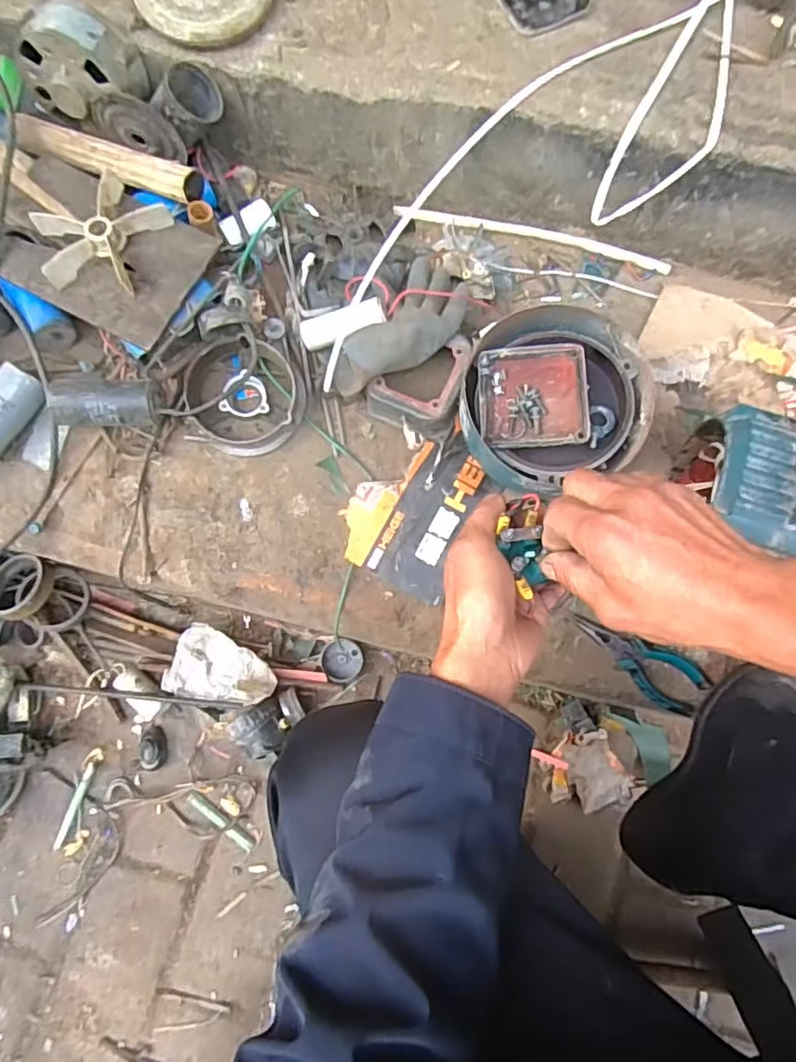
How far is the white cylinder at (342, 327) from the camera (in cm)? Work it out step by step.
Opposite edges: (300, 338), (384, 312)
Real size ≈ 9.9 cm
Apparent size = √((384 − 300)² + (338 − 312)²) = 88 px
Focal length ≈ 600 px
Distance = focal length × real size ÷ apparent size = 600 × 9.9 ÷ 88 = 67.5 cm
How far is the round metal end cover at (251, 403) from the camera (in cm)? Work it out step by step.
Opposite edges: (180, 396), (306, 395)
Real size ≈ 14.1 cm
Apparent size = √((306 − 180)² + (396 − 395)²) = 126 px
Distance = focal length × real size ÷ apparent size = 600 × 14.1 ÷ 126 = 67.1 cm
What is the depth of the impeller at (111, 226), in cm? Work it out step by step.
Opposite edges: (31, 220), (175, 221)
Real size ≈ 15.1 cm
Apparent size = √((175 − 31)² + (221 − 220)²) = 144 px
Distance = focal length × real size ÷ apparent size = 600 × 15.1 ÷ 144 = 62.9 cm
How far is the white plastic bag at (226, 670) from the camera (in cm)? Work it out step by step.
Opposite edges: (175, 648), (275, 690)
Real size ≈ 13.6 cm
Apparent size = √((275 − 175)² + (690 − 648)²) = 108 px
Distance = focal length × real size ÷ apparent size = 600 × 13.6 ÷ 108 = 75.6 cm
